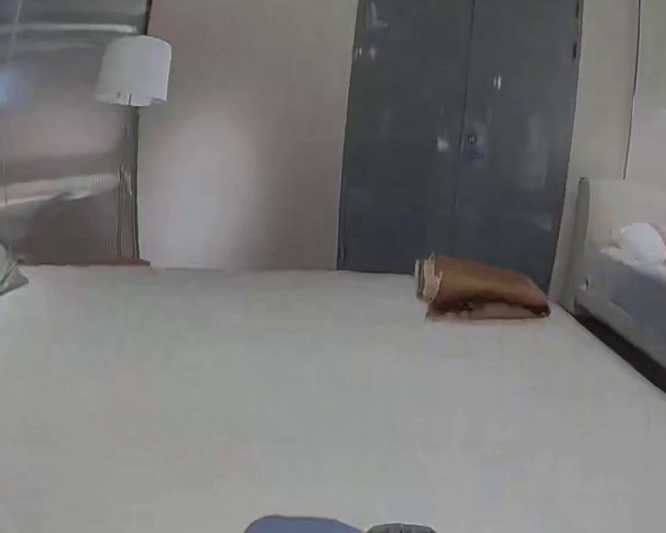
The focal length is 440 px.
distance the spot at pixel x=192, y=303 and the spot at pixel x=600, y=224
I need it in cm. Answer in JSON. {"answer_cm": 248.3}
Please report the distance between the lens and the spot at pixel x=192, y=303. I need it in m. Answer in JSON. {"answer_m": 0.917}
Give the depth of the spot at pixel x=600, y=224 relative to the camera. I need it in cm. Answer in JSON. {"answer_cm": 239.9}
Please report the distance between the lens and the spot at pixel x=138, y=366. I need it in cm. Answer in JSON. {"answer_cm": 60.7}
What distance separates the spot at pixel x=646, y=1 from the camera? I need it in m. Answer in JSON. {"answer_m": 2.244}
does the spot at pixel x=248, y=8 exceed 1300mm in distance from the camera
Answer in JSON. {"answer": true}
